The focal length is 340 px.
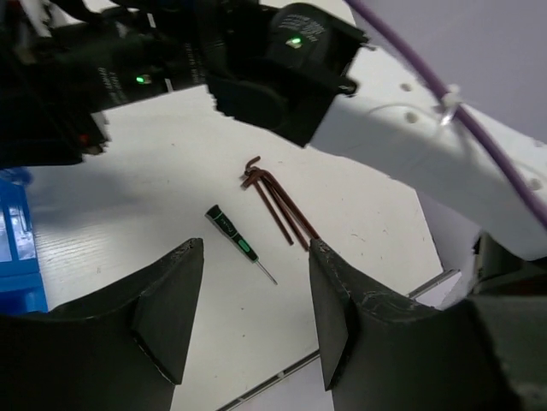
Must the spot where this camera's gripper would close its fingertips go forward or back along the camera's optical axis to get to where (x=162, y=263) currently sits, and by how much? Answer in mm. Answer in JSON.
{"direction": "back", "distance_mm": 38}

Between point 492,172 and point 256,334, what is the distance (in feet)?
1.169

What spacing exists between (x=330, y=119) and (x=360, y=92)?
0.90 inches

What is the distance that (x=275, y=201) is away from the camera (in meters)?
0.527

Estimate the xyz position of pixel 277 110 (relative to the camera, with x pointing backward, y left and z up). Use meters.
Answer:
(-0.201, -0.006, 0.059)

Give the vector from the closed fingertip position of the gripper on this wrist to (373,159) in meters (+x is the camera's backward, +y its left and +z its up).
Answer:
(-0.076, -0.077, 0.050)

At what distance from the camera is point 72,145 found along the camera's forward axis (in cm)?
23.9

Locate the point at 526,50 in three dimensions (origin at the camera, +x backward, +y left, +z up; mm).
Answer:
(-590, -461, 280)

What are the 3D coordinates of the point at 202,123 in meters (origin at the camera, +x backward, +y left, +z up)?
(-0.492, 0.095, 0.125)

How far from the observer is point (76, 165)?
0.389m

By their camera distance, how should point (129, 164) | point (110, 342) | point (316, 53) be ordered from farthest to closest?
1. point (129, 164)
2. point (316, 53)
3. point (110, 342)

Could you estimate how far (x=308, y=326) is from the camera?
19.98 inches

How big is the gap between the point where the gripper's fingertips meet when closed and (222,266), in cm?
31.8

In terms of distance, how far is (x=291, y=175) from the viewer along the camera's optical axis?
560 millimetres

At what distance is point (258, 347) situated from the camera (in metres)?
0.456

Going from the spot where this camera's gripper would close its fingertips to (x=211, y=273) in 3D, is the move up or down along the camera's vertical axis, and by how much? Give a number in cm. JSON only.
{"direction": "down", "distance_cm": 6.9}

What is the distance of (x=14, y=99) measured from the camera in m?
0.207

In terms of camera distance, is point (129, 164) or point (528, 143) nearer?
point (528, 143)

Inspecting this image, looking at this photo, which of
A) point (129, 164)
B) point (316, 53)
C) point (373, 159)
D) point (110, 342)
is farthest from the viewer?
point (129, 164)

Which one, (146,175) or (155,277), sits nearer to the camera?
(155,277)

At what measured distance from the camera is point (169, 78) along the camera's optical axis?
0.228 meters

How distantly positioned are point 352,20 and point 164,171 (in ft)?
2.020

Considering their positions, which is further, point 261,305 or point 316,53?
point 261,305

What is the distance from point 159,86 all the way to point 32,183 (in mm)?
231

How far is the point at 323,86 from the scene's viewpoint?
0.625 ft

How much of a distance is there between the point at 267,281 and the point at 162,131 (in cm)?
25.7

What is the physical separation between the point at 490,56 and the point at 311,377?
2.173 feet
